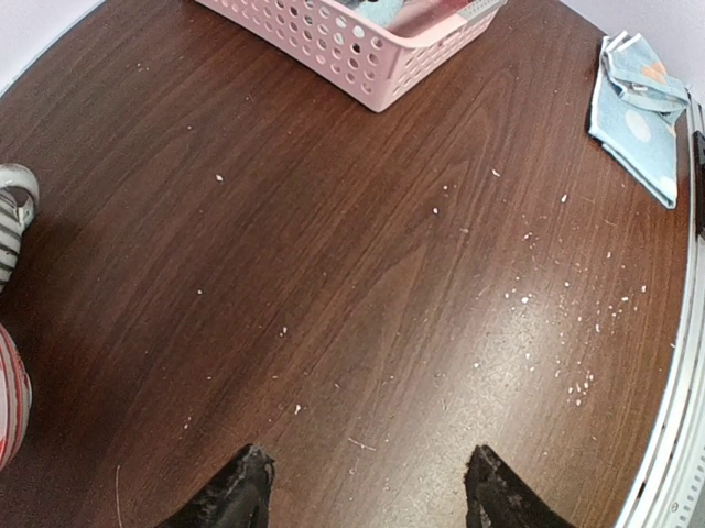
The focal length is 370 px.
1. Would rotating the camera to the left push the light blue towel @ (637, 134) further from the centre of view?
Yes.
2. Sweeping your eyes across from the right edge, would the light blue towel @ (637, 134) be seen after or before the midpoint?
Before.
